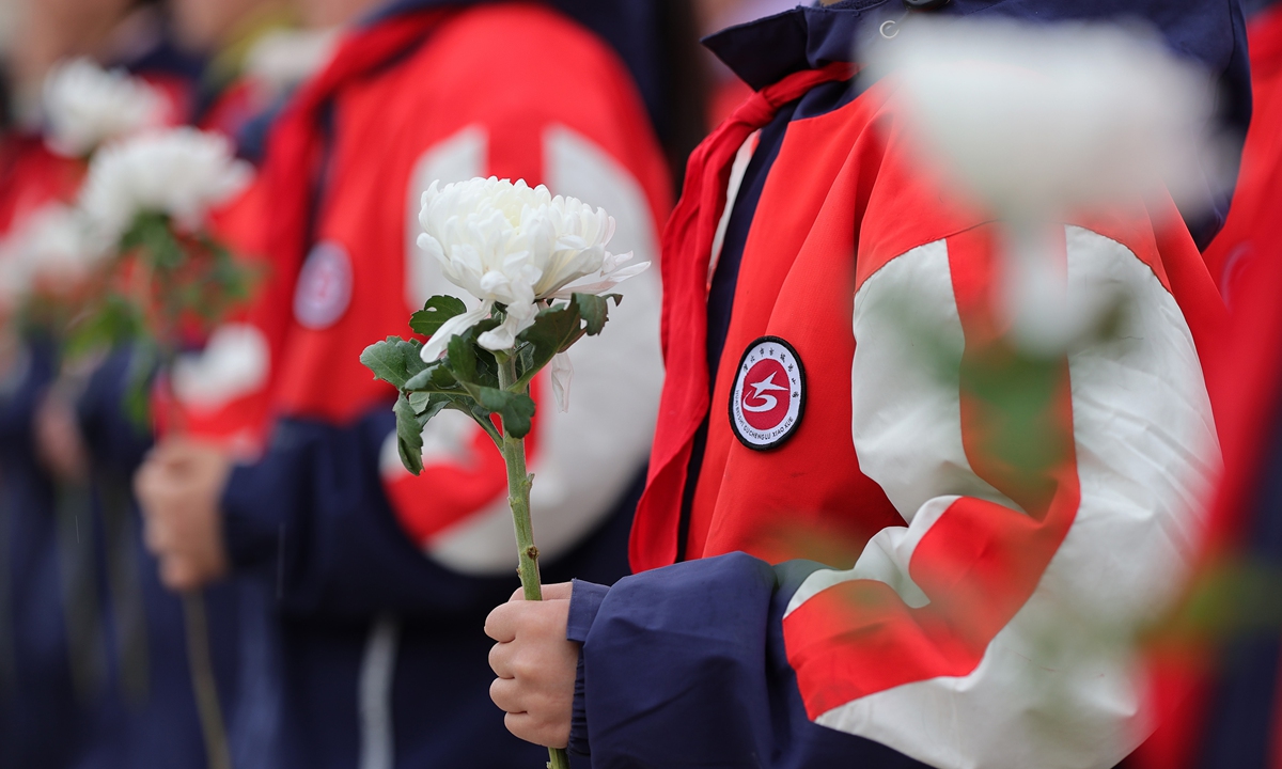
The straight-line distance between the blurred white flower @ (1051,139) and the round school badge @ (767,393) is 43.4cm.
Seen from the camera, of the blurred white flower @ (1051,139) and the red neckerchief @ (694,312) the further one is the red neckerchief.
Along the camera's viewing axis, the round school badge @ (767,393) is 105.6cm out.
Of the surface at (484,482) and the surface at (832,409), the one sitting further away is the surface at (484,482).
In this image, the depth of the surface at (530,239) is roughly 92.5cm.
Going straight from the red neckerchief @ (694,312) to the surface at (677,454) covers 8.7cm.
From the lens, the surface at (677,454) is about 112.3cm away.
